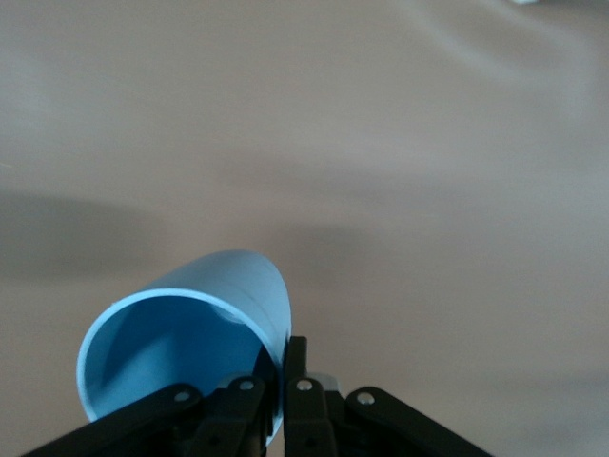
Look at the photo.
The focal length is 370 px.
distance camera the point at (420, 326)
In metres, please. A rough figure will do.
Roughly 0.47 m from the viewpoint.

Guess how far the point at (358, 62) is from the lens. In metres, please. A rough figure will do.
Somewhere near 0.37 m.

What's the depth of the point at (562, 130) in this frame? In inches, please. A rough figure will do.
The point at (562, 130) sits about 18 in away.

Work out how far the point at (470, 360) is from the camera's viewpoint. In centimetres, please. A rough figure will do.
Its depth is about 51 cm.

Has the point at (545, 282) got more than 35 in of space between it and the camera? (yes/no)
No

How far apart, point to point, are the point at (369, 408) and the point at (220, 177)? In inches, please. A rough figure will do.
That's roughly 11 in.

